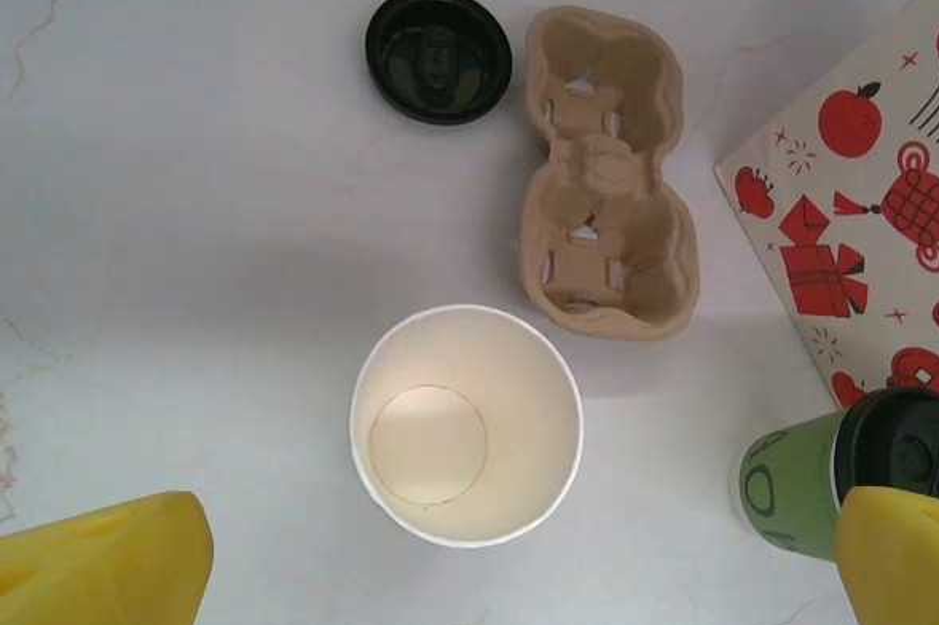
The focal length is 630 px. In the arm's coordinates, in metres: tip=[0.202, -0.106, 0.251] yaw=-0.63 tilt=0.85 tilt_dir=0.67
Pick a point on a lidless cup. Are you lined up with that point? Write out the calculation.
Lidless cup: pixel (466, 424)
Where the gripper would land, going straight down: (410, 523)
Error right in the image: about 0.040 m
Error up in the image: about 0.049 m
Image right, in the arm's axes = (cos(yaw), sin(yaw)) = (cos(-0.63), sin(-0.63)) = (0.808, -0.589)
Image up, in the arm's axes = (-sin(yaw), cos(yaw)) = (0.589, 0.808)
Move = error right * image right + error up * image up = 0.040 * (0.808, -0.589) + 0.049 * (0.589, 0.808) = (0.061, 0.016) m
Goal = tip + move = (0.202, -0.106) + (0.061, 0.016) = (0.263, -0.090) m
Distance to move = sqrt(0.061^2 + 0.016^2) = 0.063 m
Lined up (within 0.02 m)? 0.063 >= 0.02, so no
